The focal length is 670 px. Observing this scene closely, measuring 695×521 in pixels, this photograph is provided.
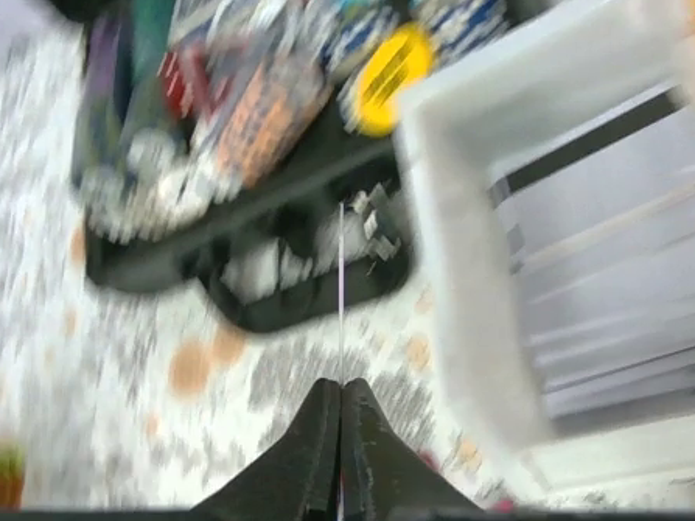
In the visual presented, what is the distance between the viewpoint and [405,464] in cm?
9.2

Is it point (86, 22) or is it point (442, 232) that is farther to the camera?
point (86, 22)

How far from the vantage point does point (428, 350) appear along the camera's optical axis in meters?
0.352

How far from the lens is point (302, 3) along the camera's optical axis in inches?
14.64

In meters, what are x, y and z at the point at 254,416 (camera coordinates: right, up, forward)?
(-0.058, -0.097, 0.411)

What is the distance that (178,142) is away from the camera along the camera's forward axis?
1.345 ft

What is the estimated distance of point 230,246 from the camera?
40.4 centimetres

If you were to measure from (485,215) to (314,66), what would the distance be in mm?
121

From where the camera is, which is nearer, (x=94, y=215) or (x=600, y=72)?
(x=600, y=72)

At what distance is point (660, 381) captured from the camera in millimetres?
283

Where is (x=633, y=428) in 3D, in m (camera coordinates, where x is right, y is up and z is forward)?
(0.108, -0.063, 0.249)

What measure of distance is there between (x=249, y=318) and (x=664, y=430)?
23.8 cm

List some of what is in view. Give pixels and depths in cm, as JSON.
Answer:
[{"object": "thin credit card", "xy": [341, 285], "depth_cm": 36.7}]

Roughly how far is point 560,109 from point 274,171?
15.4 centimetres

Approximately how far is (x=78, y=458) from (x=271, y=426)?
0.654ft

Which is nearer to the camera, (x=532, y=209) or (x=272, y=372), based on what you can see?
(x=532, y=209)

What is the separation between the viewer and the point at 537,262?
32.5 cm

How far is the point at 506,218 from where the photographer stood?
336mm
